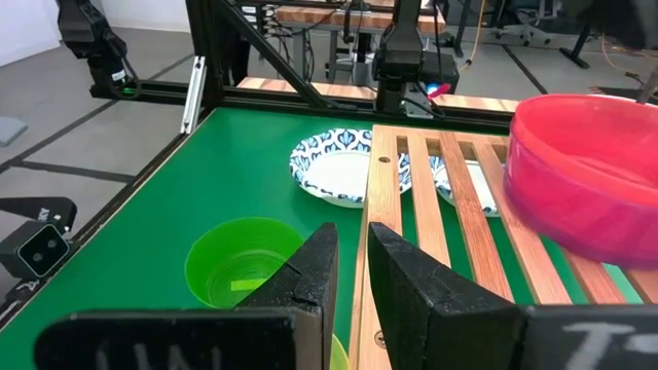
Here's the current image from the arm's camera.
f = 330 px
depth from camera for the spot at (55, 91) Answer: Around 271.3 centimeters.
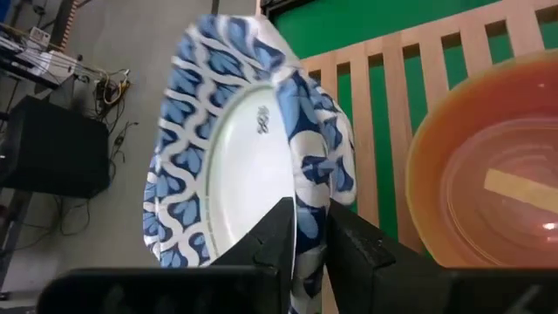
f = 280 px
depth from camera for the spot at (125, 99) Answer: Around 225.9 centimeters.
